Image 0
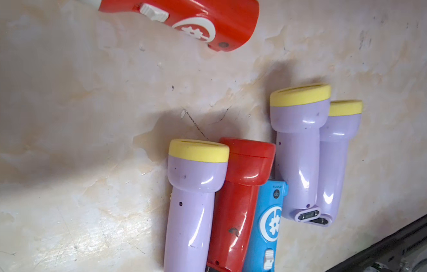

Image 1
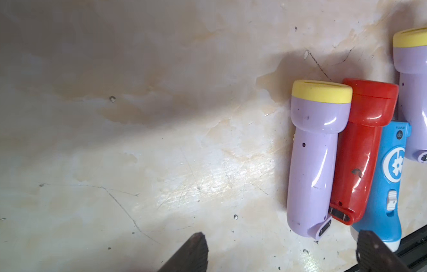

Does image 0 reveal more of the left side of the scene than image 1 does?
no
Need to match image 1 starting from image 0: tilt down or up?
down
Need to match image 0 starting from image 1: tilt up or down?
up
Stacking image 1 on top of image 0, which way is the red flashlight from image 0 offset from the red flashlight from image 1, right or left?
left
